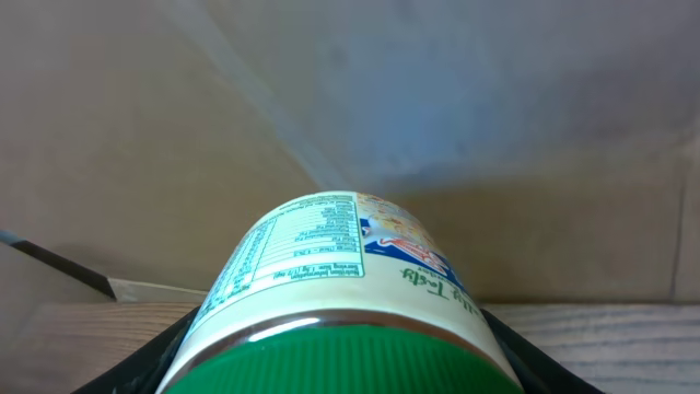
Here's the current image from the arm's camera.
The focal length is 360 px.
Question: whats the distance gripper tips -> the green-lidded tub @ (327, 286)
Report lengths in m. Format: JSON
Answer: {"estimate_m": 0.034}

